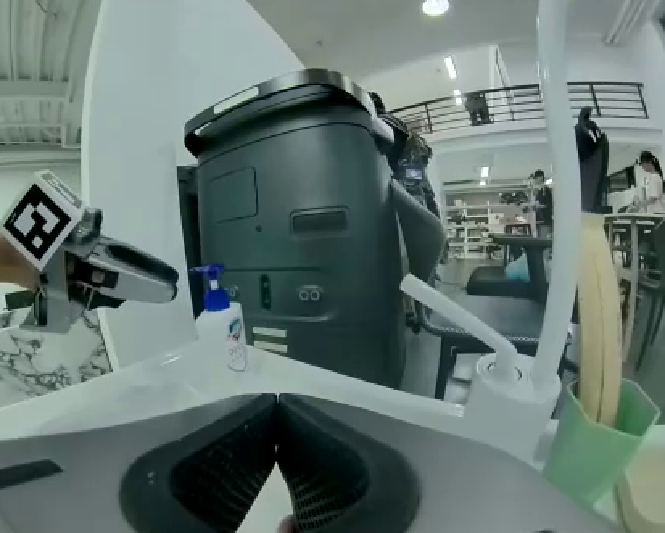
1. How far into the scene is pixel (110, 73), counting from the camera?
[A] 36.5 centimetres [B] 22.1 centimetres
[A] 36.5 centimetres
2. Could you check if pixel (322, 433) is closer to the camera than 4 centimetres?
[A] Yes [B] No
[B] No
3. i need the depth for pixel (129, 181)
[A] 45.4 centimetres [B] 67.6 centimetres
[A] 45.4 centimetres
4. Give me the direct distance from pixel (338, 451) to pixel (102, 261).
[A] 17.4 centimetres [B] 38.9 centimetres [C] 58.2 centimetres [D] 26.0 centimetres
[D] 26.0 centimetres
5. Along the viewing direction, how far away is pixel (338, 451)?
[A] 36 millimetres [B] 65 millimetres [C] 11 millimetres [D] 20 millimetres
[B] 65 millimetres
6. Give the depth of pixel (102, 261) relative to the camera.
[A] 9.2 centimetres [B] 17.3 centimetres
[B] 17.3 centimetres
